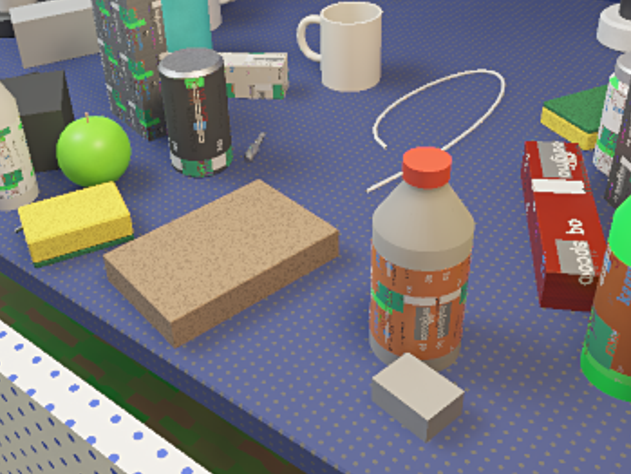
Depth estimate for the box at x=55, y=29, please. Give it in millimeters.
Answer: about 1017 mm
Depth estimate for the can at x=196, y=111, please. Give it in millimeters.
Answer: about 745 mm
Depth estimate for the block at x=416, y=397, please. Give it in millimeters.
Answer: about 542 mm
